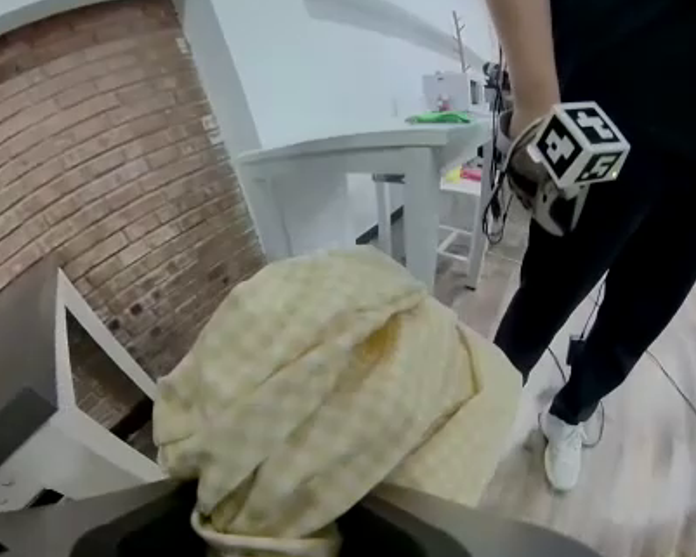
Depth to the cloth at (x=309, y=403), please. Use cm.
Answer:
Approximately 6.2 cm
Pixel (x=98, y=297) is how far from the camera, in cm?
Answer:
Approximately 58.8 cm
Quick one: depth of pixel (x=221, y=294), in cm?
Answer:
Approximately 100.1 cm
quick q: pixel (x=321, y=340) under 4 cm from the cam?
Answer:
No
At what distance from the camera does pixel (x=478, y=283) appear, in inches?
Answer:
Approximately 51.2 in
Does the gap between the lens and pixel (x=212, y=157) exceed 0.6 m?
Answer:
Yes
